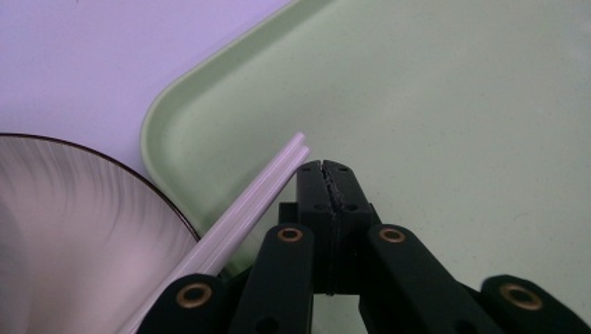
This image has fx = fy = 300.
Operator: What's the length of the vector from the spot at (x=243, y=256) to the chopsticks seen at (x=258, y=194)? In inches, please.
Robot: about 0.8 inches
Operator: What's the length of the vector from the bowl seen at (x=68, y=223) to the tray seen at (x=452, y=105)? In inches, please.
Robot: about 6.9 inches
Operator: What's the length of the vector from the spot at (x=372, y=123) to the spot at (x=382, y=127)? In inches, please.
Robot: about 0.2 inches
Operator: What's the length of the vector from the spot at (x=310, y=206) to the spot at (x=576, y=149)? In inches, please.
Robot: about 5.6 inches
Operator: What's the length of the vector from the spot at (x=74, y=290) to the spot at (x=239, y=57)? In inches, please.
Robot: about 4.8 inches
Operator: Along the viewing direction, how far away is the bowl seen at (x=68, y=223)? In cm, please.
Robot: about 11.3 centimeters
